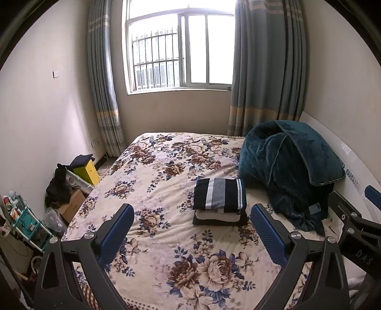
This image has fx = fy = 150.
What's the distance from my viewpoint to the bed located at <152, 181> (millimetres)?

1043 mm.

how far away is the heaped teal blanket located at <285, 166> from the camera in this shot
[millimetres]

865 mm.

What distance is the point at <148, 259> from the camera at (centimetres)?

57.0 cm.

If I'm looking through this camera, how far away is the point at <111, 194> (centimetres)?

91.3 cm.

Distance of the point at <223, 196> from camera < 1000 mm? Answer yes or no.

Yes.

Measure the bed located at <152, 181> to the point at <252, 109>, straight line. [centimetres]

133.9 cm.

